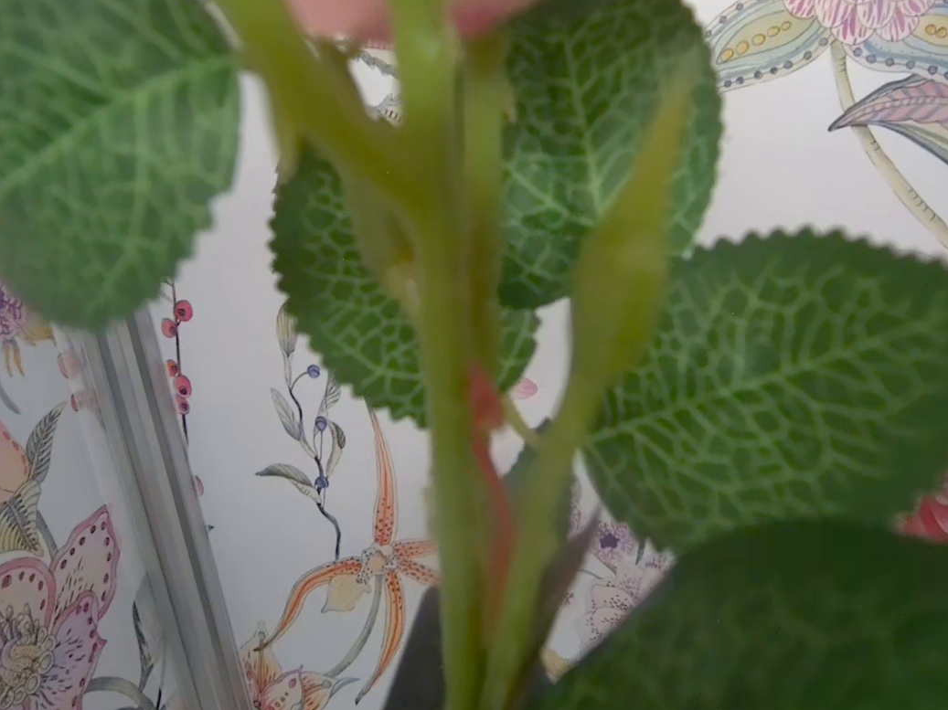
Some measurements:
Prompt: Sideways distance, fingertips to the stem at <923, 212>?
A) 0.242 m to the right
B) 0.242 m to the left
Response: A

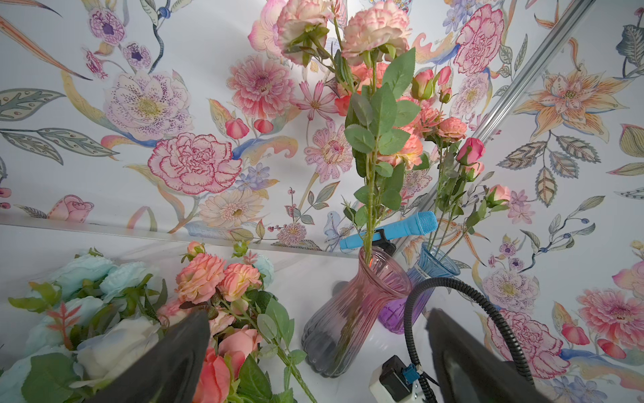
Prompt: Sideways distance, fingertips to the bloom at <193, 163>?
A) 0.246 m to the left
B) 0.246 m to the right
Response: A

